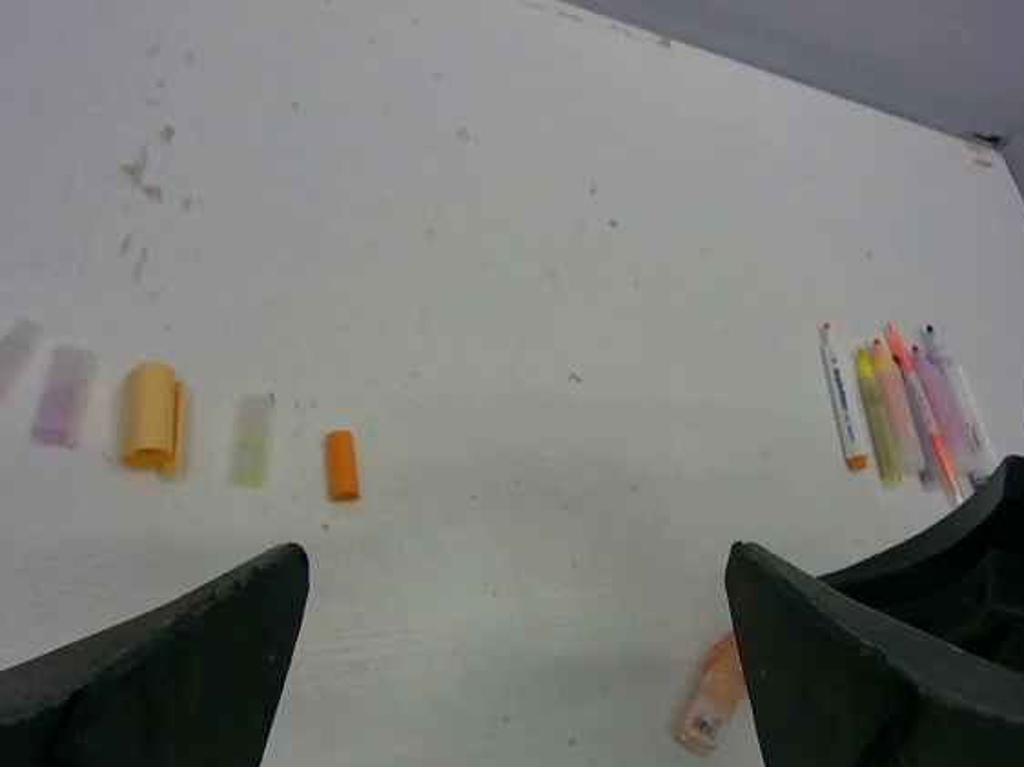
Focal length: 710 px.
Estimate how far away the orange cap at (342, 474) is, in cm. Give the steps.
Real span ≈ 3.2 cm
Opposite edges: (337, 430), (345, 499)
Span in the image = √((345 − 337)² + (499 − 430)²) = 69 px
Depth = focal length × real span ÷ span in the image = 710 × 3.2 ÷ 69 = 32.9 cm
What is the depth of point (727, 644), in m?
0.369
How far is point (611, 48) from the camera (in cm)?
53.5
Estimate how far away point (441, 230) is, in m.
0.398
